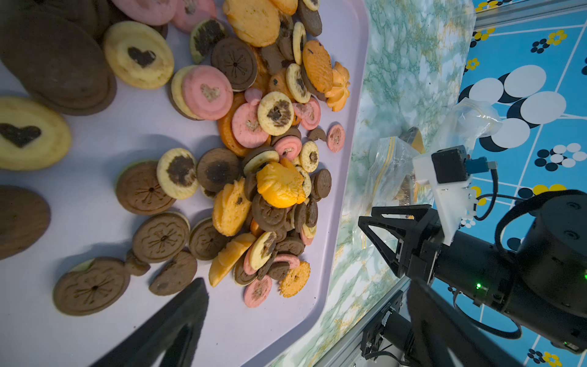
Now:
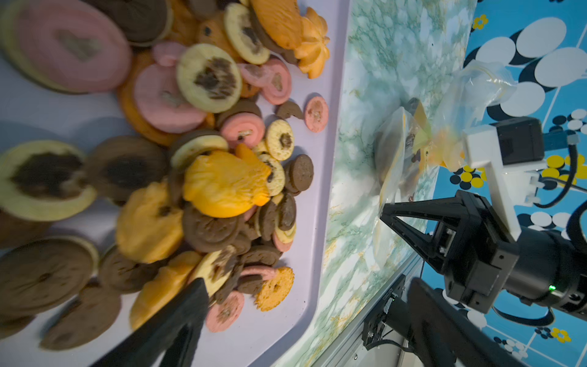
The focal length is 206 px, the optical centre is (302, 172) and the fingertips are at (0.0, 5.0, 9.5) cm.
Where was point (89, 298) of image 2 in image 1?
[180, 260]
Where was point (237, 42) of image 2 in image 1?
[293, 89]
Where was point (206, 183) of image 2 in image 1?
[274, 182]
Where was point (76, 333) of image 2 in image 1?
[169, 284]
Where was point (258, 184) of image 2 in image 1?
[300, 187]
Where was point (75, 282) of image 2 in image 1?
[178, 244]
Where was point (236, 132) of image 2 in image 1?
[283, 149]
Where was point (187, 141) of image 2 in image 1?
[258, 154]
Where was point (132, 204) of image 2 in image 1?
[225, 192]
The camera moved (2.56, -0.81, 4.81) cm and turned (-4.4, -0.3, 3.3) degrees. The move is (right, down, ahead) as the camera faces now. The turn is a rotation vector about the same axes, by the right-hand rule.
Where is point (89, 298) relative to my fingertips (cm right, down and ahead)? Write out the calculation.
Match in image 1: (180, 260)
Lens distortion: small
Without the rotation = (180, 260) rotated by (4.4, 0.3, -3.3) degrees = (190, 248)
Shift in x = 190 - 89 = 101 px
Pixels from centre = 190 - 302 = -112 px
Depth = (focal length × move right - pixels from centre × move ahead) / shift = (206 × 2.56 - (-112) × 4.81) / 101 = (527.36 - (-538.72)) / 101 = 1066.08 / 101 = 10.6 cm
Right of the camera ≈ -11.0 cm
Down from the camera ≈ 6.1 cm
From the fingertips = (right, down, depth) - fingertips = (-11.0, 6.1, 10.6) - (0.0, 5.0, 9.5) = (-11.0, 1.1, 1.1) cm
Would closing now pinch that exact spot? no
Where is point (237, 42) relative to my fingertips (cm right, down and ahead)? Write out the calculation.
Match in image 1: (293, 89)
Lens distortion: small
Without the rotation = (293, 89) rotated by (4.4, 0.3, -3.3) degrees = (288, 71)
Shift in x = 288 - 237 = 51 px
Pixels from centre = 288 - 302 = -14 px
Depth = (focal length × move right - pixels from centre × move ahead) / shift = (206 × 2.56 - (-14) × 4.81) / 51 = (527.36 - (-67.34)) / 51 = 594.7 / 51 = 11.7 cm
Right of the camera ≈ -3.7 cm
Down from the camera ≈ -7.0 cm
From the fingertips = (right, down, depth) - fingertips = (-3.7, -7.0, 11.7) - (0.0, 5.0, 9.5) = (-3.7, -12.0, 2.2) cm
Would closing now pinch that exact spot? no
